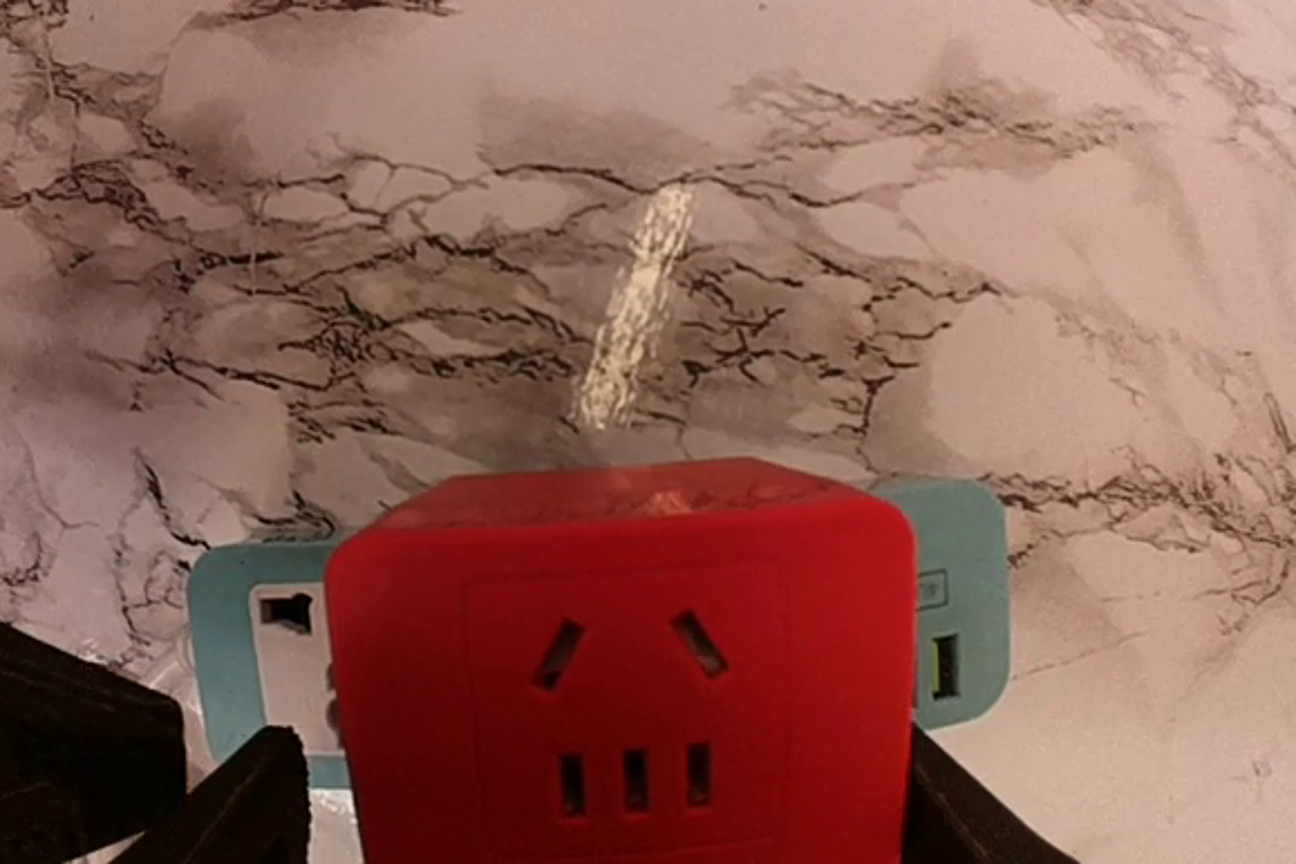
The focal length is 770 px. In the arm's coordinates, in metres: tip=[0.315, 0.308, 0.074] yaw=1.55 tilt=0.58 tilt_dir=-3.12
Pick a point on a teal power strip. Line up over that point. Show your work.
Teal power strip: pixel (954, 518)
Going straight down, the gripper lands at: (570, 771)
Error right in the picture ≈ 0.071 m
Error up in the picture ≈ 0.030 m
Picture right, in the arm's axes = (cos(yaw), sin(yaw)) = (cos(1.55), sin(1.55)) = (0.021, 1.000)
Picture up, in the arm's axes = (-sin(yaw), cos(yaw)) = (-1.000, 0.021)
Move = error right × picture right + error up × picture up = 0.071 × (0.021, 1.000) + 0.030 × (-1.000, 0.021) = (-0.029, 0.072) m
Target = tip + move = (0.315, 0.308) + (-0.029, 0.072) = (0.286, 0.380) m
Length of the move = √((-0.029)² + 0.072²) = 0.078 m
Lined up before moving (within 0.02 m)? 0.078 ≥ 0.02, so no
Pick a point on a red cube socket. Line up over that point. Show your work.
Red cube socket: pixel (627, 681)
Going straight down, the gripper lands at: (570, 771)
Error right in the picture ≈ 0.006 m
Error up in the picture ≈ 0.020 m
Picture right, in the arm's axes = (cos(yaw), sin(yaw)) = (cos(1.55), sin(1.55)) = (0.021, 1.000)
Picture up, in the arm's axes = (-sin(yaw), cos(yaw)) = (-1.000, 0.021)
Move = error right × picture right + error up × picture up = 0.006 × (0.021, 1.000) + 0.020 × (-1.000, 0.021) = (-0.020, 0.006) m
Target = tip + move = (0.315, 0.308) + (-0.020, 0.006) = (0.295, 0.314) m
Length of the move = √((-0.020)² + 0.006²) = 0.021 m
Lined up before moving (within 0.02 m)? 0.021 ≥ 0.02, so no
